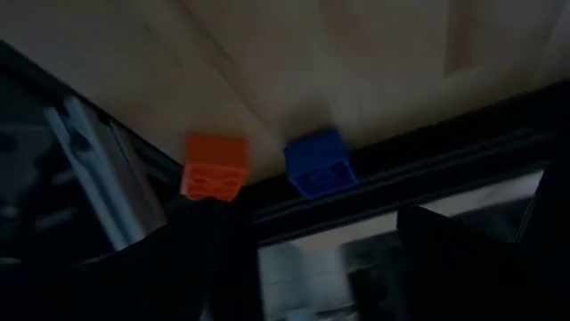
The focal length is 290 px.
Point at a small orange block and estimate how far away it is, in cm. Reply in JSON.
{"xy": [216, 161], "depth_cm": 14.8}
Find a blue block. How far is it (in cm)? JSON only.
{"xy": [319, 170], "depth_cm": 16.4}
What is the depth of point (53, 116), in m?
0.124
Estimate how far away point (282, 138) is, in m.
0.162
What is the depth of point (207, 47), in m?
0.109
